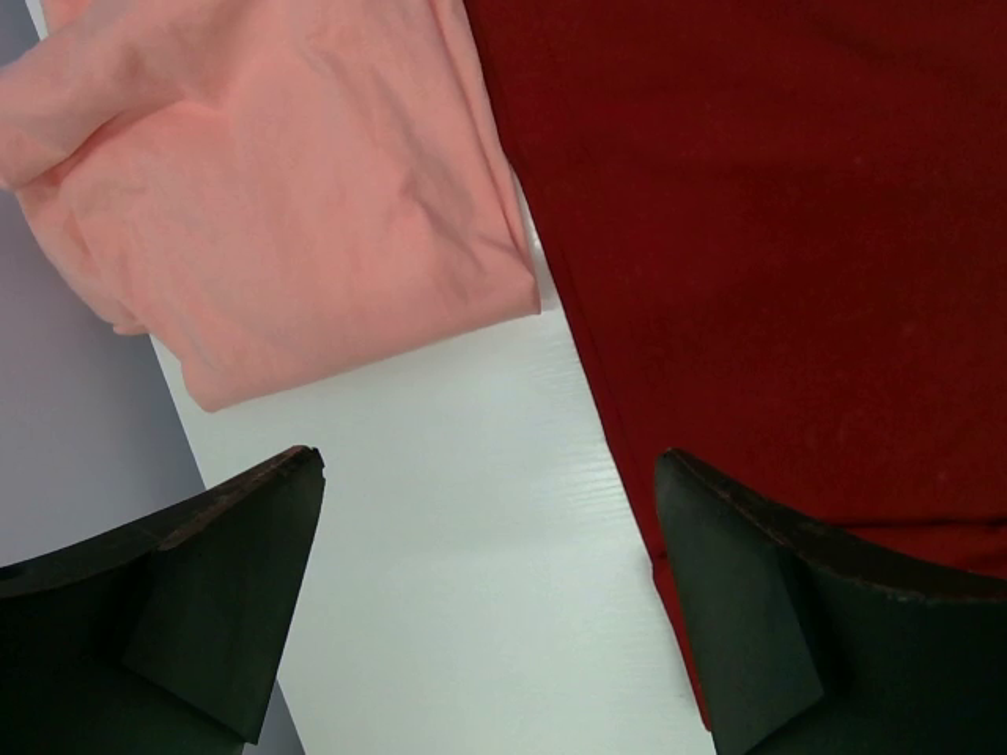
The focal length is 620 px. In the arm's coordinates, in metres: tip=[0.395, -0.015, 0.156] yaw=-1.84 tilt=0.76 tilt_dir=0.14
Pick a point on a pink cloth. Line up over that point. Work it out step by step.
Pink cloth: at (268, 184)
Going straight down, the gripper lands at: (601, 363)
Gap right in the picture ≈ -0.140 m
Gap up in the picture ≈ 0.079 m
Picture right, in the arm's axes = (cos(yaw), sin(yaw)) = (cos(-1.84), sin(-1.84)) = (-0.266, -0.964)
Picture up, in the arm's axes = (-sin(yaw), cos(yaw)) = (0.964, -0.266)
Move = gap right · picture right + gap up · picture up = -0.140 · (-0.266, -0.964) + 0.079 · (0.964, -0.266) = (0.113, 0.114) m
New position = tip + move = (0.395, -0.015) + (0.113, 0.114) = (0.508, 0.099) m
Distance to move = √(0.113² + 0.114²) = 0.161 m
Lined up before the move (within 0.02 m)? 0.161 ≥ 0.02, so no
